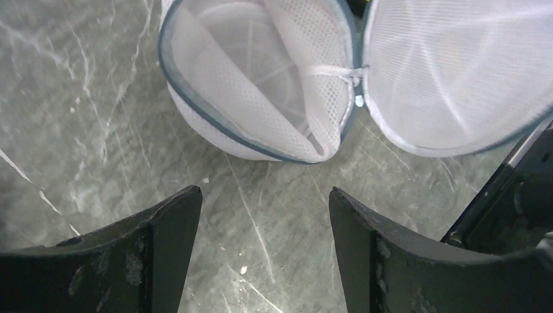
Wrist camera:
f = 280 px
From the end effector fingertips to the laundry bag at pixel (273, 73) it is 19.4 centimetres.
